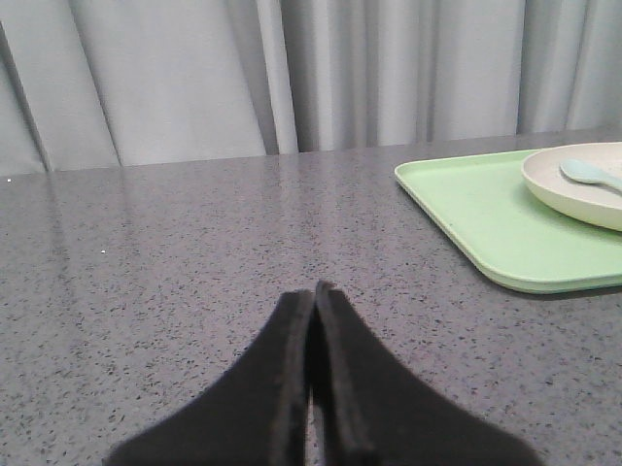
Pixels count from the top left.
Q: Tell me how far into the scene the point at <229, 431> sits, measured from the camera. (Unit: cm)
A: It's 6.2 cm away.
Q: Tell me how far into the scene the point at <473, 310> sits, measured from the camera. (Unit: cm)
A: It's 27.8 cm away.
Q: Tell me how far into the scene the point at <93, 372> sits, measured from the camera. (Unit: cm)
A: It's 25.1 cm away.
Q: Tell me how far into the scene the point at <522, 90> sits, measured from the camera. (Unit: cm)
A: It's 66.3 cm away.
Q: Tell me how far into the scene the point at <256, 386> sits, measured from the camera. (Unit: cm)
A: It's 7.4 cm away.
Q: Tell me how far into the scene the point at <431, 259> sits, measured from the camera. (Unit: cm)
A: It's 34.0 cm away.
